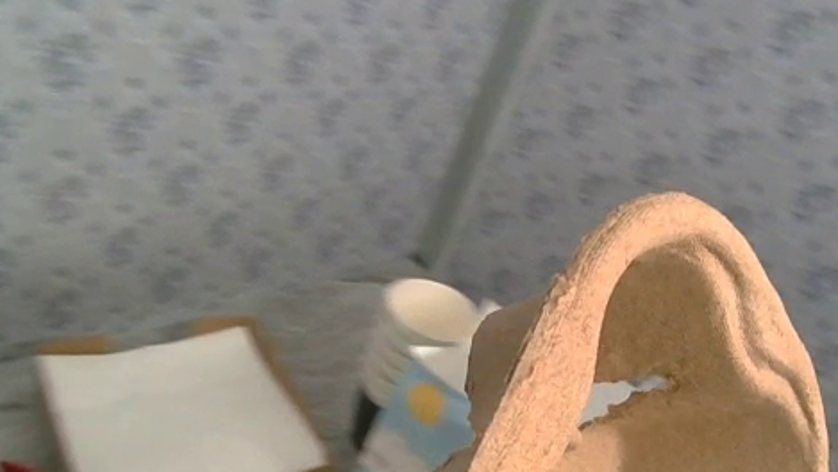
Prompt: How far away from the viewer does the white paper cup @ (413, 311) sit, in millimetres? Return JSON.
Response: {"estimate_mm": 636}

